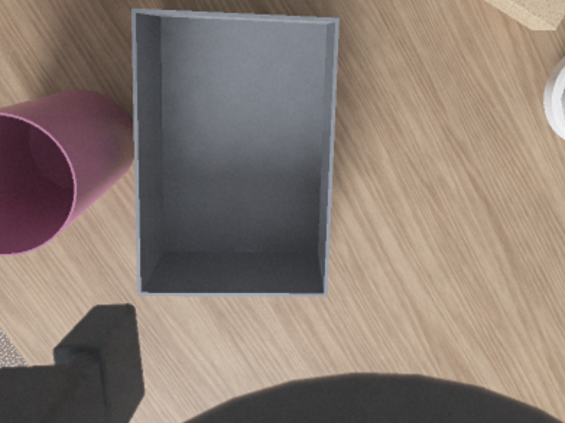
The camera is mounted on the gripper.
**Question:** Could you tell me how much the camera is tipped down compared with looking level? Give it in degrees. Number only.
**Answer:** 74

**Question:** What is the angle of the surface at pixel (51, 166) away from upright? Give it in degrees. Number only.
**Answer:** 89

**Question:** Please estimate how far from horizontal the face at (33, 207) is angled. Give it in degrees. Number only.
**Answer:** 90

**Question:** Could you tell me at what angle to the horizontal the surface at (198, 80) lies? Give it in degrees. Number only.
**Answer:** 0

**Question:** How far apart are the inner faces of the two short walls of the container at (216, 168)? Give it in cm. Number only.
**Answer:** 19.9

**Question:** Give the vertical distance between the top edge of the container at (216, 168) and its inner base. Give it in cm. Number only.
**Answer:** 8.6

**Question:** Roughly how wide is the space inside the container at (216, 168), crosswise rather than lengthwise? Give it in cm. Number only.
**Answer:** 13.4

